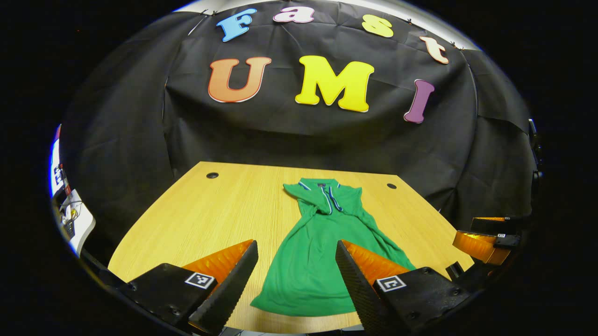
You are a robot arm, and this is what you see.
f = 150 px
How far does the green polo shirt located at <322, 238> lie from the point of view of this shot, in cm?
Answer:
32.7 cm
How far does the spot at pixel <316, 162> lie from the point of view of this shot, in cm?
Answer:
75.0 cm
How far does the spot at pixel <237, 119> lie from the point of view of this shot, in cm?
Answer:
59.7 cm
How far does the spot at pixel <413, 130> lie from the point of view of this shot, in cm?
Answer:
61.8 cm
How far does the spot at pixel <336, 204> lie from the point of view of this shot, in cm?
Answer:
45.5 cm
How far does the spot at pixel <378, 199> lie from the point of view of this shot, in cm?
Answer:
52.7 cm
Farther one, the spot at pixel <379, 169> or the spot at pixel <345, 266>?
Answer:
The spot at pixel <379, 169>
